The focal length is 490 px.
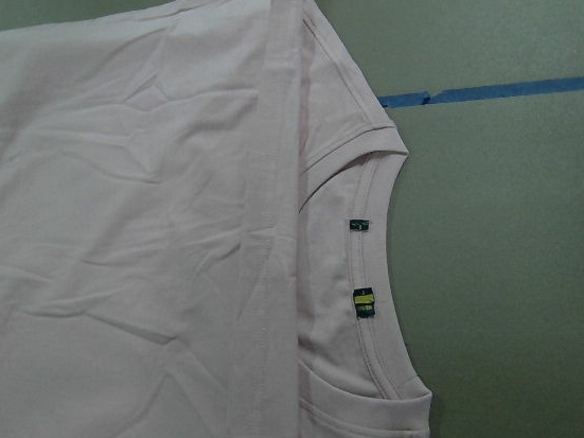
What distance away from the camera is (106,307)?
34.0cm

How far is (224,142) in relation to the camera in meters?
0.36

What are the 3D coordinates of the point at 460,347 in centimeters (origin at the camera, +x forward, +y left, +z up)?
(27.7, -9.6, -7.3)

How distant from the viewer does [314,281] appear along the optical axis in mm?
310

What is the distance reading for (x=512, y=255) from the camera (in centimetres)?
28.7

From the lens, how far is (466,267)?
0.29 meters

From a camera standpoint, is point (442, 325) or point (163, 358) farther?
point (163, 358)

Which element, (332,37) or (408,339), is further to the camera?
(332,37)

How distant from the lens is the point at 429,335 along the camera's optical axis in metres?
0.28

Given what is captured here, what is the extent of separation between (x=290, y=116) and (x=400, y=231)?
11.7 cm

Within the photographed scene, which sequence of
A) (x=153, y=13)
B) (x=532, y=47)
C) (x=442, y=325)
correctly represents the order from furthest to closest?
(x=153, y=13) → (x=532, y=47) → (x=442, y=325)

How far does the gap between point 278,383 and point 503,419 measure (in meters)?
0.13

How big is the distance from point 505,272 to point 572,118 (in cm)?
11.0

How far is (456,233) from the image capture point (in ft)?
0.98

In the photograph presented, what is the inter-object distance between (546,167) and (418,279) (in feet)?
0.35

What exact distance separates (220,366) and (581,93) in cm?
28.7

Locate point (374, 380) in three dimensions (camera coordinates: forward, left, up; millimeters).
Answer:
(281, -48, -93)

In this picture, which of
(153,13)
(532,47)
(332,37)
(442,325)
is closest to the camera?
(442,325)

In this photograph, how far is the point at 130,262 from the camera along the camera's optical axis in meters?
0.35

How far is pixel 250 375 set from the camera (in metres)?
0.30

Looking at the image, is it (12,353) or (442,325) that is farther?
(12,353)

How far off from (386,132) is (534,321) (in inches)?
5.89

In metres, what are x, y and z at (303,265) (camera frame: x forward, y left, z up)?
(0.316, -0.008, -0.030)
